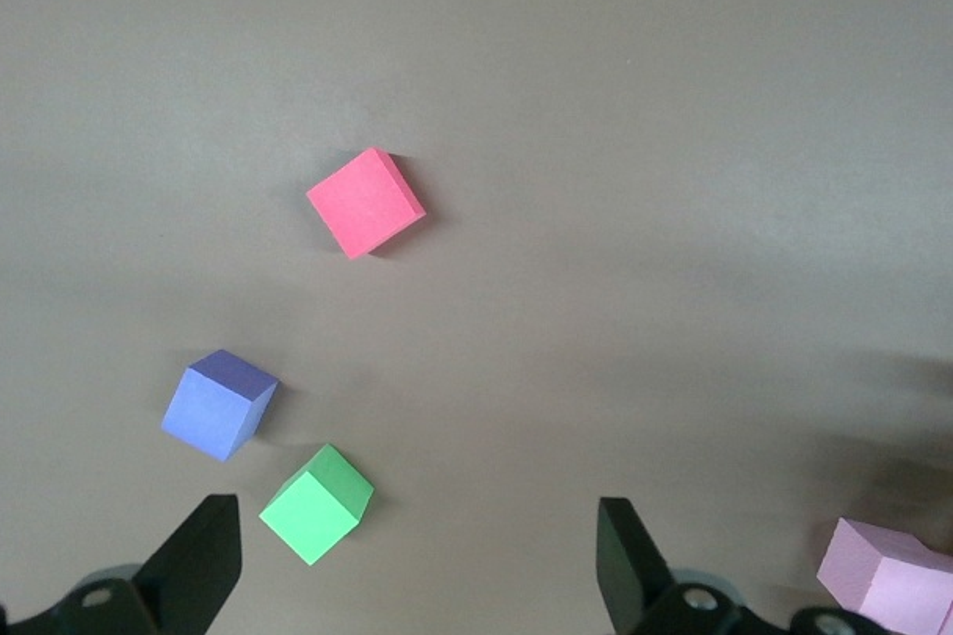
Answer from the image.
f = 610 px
**Question:** Were the green block at <314, 505> moved across to the gripper's other side, would it appear left of the gripper in the image?
**Answer:** No.

**Question:** If this photo were printed on thin paper and viewed through the back against a light, would the purple block at <218, 406> appear to the right or left of the red block at <365, 203>?
**Answer:** Right.

**Question:** If a reach ended at the purple block at <218, 406> instead of the red block at <365, 203>, which way must the arm go to fix it, left or right?
**Answer:** Right.

**Question:** Suppose I mirror this picture across its vertical axis. Would the green block at <314, 505> then appear on the right or left?
**Answer:** Right.

